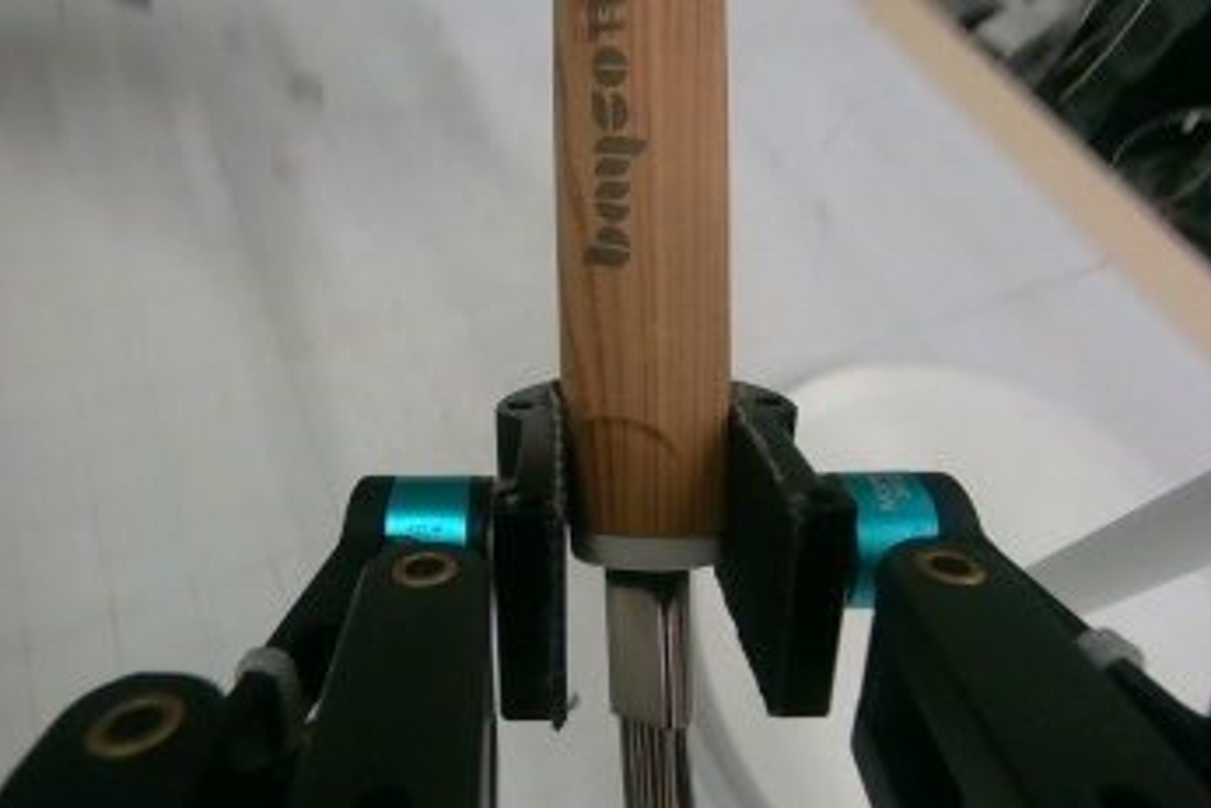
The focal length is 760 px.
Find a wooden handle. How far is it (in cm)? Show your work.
Position in the image: (638, 47)
Opposite edges: (561, 269), (726, 269)
Apparent size = 726 − 561 = 165 px
Real size ≈ 2.0 cm
Distance from the camera = focal length × real size ÷ apparent size = 760 × 2.0 ÷ 165 = 9.2 cm
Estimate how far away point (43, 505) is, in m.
0.243
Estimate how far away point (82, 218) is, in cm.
30.6
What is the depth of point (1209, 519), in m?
0.174
